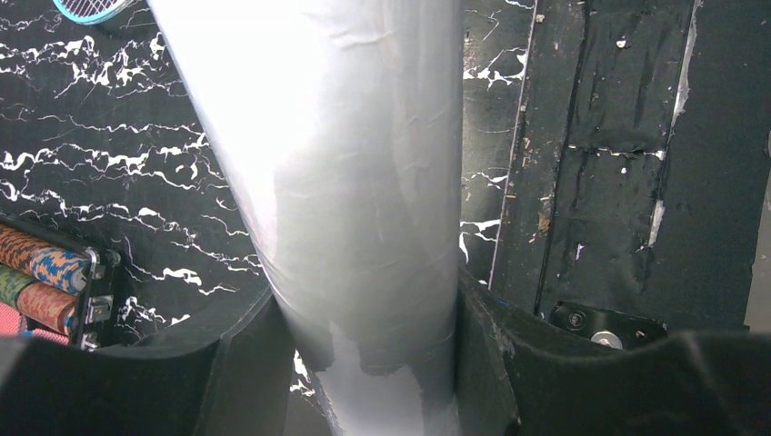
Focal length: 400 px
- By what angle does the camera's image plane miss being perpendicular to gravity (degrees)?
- 19°
